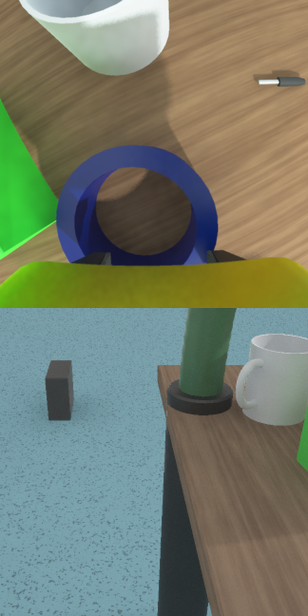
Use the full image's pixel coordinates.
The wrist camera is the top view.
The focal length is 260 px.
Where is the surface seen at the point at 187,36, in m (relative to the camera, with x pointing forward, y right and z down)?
(0.192, 0.027, -0.095)

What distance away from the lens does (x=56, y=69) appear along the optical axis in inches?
7.88

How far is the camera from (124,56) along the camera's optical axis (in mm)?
158

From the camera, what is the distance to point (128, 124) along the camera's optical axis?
0.197 m

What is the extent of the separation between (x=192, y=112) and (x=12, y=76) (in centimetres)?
16.4

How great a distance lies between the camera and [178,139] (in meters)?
0.194

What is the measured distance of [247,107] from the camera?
0.624ft

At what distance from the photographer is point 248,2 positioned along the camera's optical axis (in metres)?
0.187

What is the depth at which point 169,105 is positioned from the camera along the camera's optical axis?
194 mm

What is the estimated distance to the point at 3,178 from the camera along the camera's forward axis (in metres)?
0.151

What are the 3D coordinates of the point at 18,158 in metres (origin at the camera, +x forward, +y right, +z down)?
(0.183, -0.106, 0.003)

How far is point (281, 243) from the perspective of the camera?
0.190 meters

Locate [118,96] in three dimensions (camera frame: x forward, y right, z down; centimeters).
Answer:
(19.7, -2.8, -4.5)
